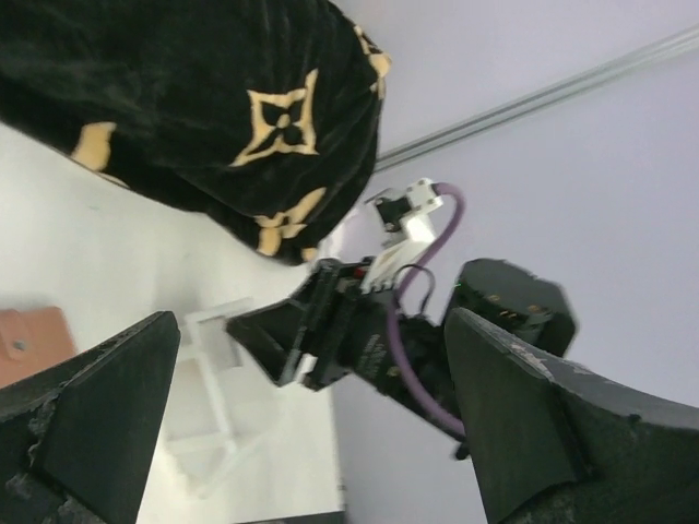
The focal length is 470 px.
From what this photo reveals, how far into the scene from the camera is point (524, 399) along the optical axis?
97 millimetres

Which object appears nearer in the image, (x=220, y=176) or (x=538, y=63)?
(x=220, y=176)

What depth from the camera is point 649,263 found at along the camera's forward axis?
0.767 m

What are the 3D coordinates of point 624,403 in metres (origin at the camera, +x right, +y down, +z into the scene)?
(0.044, 0.023, 0.079)

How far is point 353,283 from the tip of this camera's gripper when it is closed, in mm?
171

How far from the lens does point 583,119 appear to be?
0.893 m

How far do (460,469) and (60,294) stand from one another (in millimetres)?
653

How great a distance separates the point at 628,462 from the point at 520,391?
0.033 meters

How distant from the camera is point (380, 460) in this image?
836 mm

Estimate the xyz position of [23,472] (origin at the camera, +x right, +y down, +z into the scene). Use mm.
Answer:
(-49, 32, 67)

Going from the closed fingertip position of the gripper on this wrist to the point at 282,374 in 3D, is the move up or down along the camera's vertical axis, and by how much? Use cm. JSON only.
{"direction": "down", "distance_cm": 6.3}

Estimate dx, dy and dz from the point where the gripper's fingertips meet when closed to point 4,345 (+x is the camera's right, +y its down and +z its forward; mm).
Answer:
(-243, 43, 181)

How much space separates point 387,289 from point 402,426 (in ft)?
1.856

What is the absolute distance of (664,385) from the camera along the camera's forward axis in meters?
0.706

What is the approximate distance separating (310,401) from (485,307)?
1.824ft

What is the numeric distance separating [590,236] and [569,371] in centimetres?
80.8

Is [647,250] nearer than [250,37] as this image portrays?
No

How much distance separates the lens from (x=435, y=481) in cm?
78.6

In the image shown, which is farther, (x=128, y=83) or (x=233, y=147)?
(x=233, y=147)

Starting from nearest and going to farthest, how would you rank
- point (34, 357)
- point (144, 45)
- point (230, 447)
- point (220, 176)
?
point (34, 357) < point (144, 45) < point (230, 447) < point (220, 176)

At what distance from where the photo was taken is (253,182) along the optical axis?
2.023 feet

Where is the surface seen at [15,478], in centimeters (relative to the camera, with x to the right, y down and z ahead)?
(-4.9, 3.2, 6.6)

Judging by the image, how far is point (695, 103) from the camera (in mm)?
820

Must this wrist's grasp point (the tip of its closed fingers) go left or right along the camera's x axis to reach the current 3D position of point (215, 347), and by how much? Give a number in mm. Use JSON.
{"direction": "left", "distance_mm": 126}

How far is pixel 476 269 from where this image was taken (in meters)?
0.289

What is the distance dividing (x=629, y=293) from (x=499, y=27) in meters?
0.476

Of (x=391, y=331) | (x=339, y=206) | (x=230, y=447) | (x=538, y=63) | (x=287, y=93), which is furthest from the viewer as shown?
(x=538, y=63)
